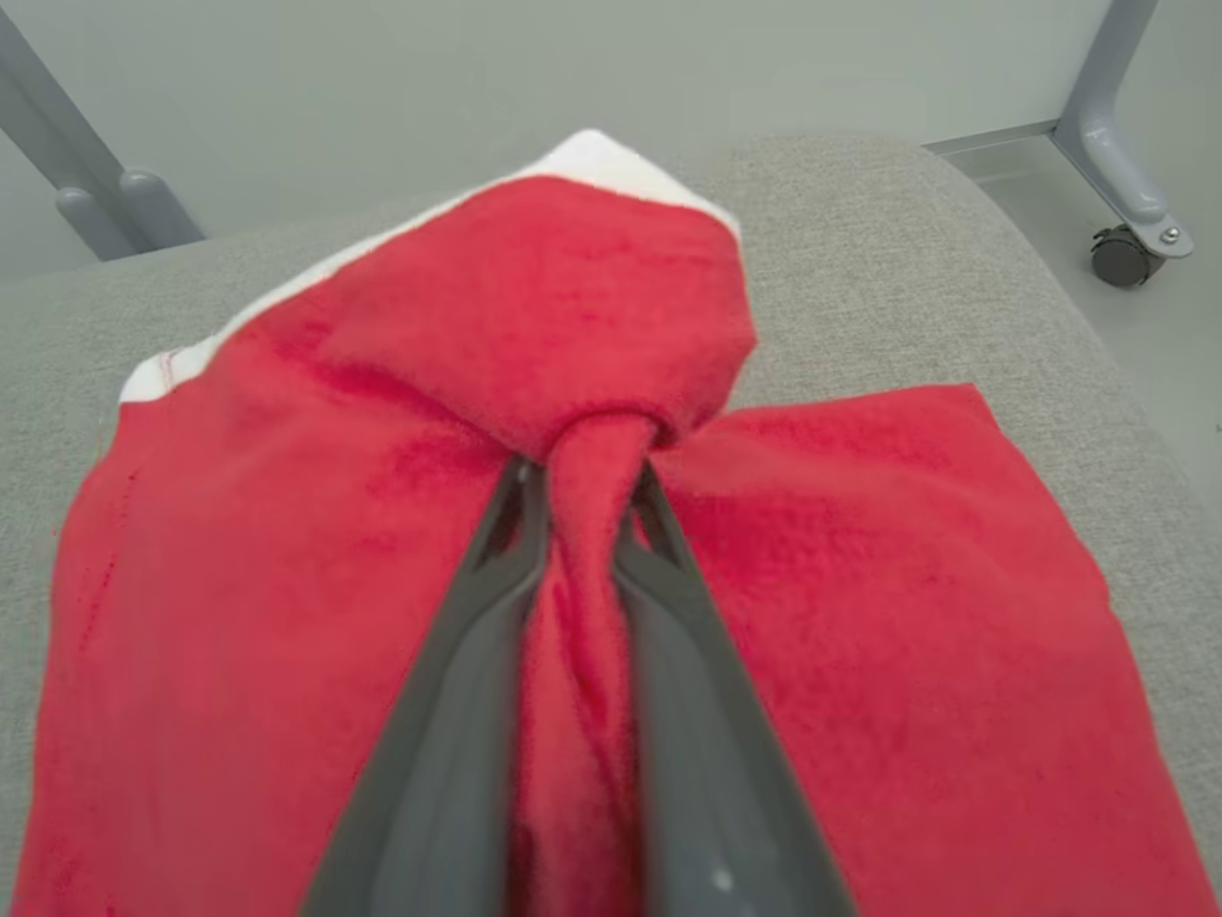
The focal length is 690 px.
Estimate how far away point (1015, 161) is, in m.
0.786
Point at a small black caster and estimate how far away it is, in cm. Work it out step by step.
Location: (1126, 262)
Opposite edges: (1094, 235), (1146, 280)
Size in pixels = sqrt((1146 - 1094)**2 + (280 - 235)**2) = 69 px
True size ~ 6.7 cm
Depth = focal length * true size / size in pixels = 690 * 6.7 / 69 = 67.0 cm
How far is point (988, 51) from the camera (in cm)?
64.4
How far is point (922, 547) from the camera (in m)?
0.176
